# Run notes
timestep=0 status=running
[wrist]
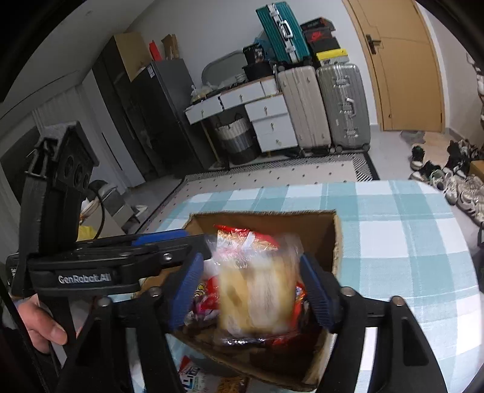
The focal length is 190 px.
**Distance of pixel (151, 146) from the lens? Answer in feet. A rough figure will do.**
7

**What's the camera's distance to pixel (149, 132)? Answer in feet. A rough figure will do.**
6

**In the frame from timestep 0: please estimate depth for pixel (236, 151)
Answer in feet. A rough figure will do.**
6

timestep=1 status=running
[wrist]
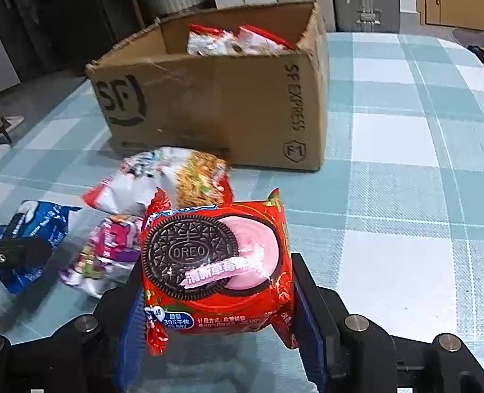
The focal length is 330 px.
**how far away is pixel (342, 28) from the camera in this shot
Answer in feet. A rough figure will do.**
5

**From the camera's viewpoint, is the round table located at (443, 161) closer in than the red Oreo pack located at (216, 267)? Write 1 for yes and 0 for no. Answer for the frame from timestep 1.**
0

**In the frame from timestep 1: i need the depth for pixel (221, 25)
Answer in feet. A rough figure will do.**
1

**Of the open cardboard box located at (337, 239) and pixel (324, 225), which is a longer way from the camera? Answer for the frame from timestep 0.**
pixel (324, 225)

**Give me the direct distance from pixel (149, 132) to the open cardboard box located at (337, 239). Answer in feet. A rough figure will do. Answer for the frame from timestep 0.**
8

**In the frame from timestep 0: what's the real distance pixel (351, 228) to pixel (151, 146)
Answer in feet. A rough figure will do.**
8

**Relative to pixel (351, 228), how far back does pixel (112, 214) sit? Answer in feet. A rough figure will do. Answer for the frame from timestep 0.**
4

